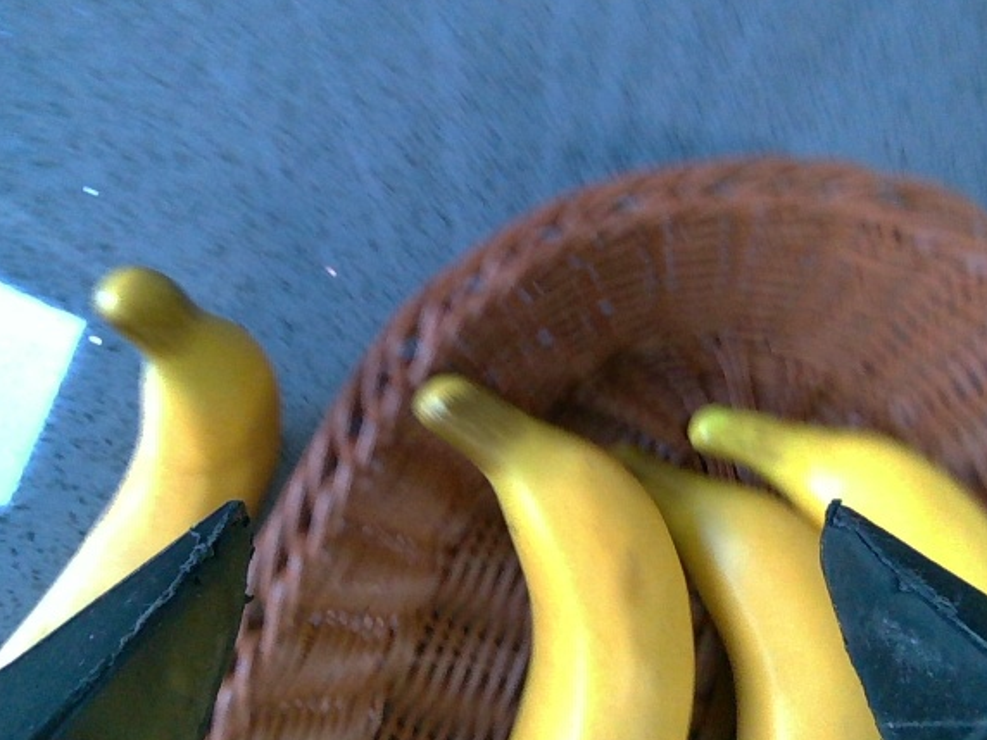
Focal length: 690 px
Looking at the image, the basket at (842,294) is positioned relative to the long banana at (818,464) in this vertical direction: up.
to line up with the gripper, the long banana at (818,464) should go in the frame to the left.
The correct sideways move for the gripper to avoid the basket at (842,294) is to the left.
